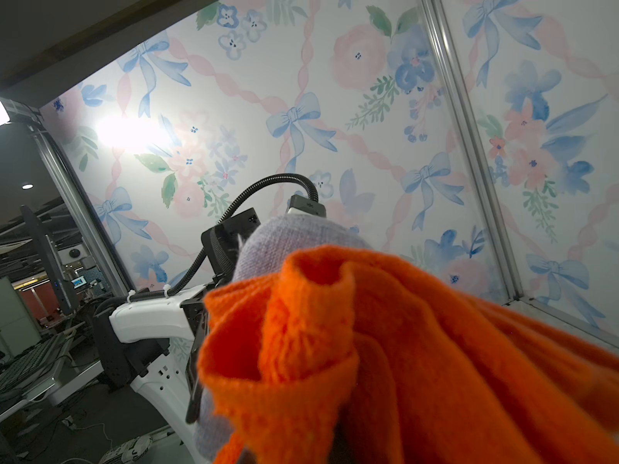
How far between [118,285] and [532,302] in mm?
1099

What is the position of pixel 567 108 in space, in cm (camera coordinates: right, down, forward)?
(45.2, -20.2, 47.5)

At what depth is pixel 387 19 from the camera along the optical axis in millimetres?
649

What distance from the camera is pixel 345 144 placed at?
0.685 metres

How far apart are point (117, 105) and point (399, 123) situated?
2.372ft

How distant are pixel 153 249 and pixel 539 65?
0.936 meters

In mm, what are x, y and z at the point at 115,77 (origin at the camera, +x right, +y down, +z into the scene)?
(-480, -357, 622)

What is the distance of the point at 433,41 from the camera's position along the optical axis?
65.5 cm

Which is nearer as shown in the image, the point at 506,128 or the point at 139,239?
the point at 506,128

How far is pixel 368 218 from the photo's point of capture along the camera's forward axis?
723 mm

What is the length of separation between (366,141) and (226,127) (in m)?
0.361

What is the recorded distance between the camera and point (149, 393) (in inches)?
16.49

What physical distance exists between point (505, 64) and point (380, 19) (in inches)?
11.80

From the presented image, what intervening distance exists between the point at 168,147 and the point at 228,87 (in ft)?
0.682

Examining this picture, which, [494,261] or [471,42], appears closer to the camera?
[471,42]

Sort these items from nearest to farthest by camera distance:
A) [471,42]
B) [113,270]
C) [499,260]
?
[471,42]
[113,270]
[499,260]

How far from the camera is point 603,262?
51.6cm

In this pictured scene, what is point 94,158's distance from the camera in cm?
65.3

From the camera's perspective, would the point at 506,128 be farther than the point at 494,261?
No

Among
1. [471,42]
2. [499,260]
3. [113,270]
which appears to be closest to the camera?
[471,42]

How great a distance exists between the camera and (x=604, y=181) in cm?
46.6

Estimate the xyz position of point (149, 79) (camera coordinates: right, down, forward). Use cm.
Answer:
(-39.4, -35.1, 62.3)

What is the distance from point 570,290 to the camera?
0.604 meters
